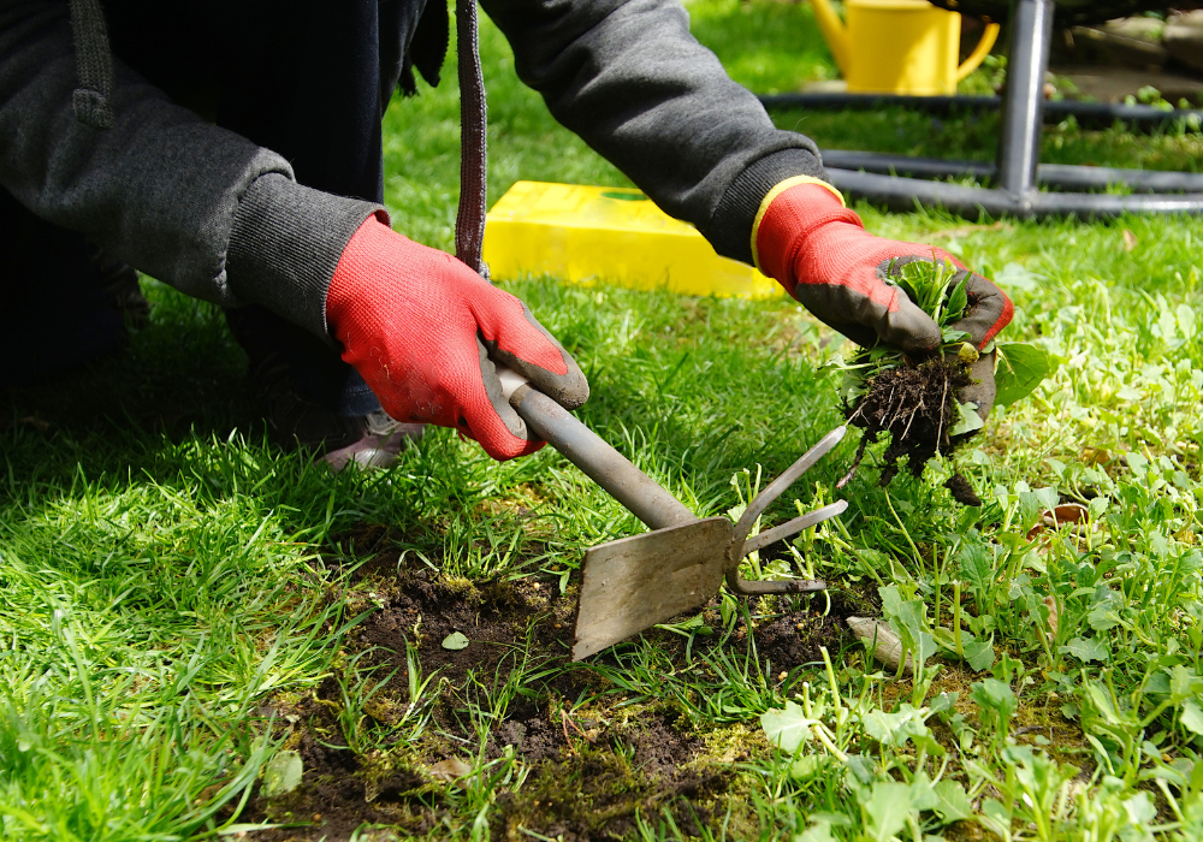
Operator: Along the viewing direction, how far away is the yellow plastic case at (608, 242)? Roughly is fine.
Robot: 138 centimetres
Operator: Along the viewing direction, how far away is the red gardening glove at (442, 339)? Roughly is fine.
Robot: 84 centimetres
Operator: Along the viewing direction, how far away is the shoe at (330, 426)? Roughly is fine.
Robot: 105 centimetres
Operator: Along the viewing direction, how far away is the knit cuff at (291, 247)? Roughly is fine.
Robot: 85 centimetres
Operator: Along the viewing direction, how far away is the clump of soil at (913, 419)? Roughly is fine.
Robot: 91 centimetres
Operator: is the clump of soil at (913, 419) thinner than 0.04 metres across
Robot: no
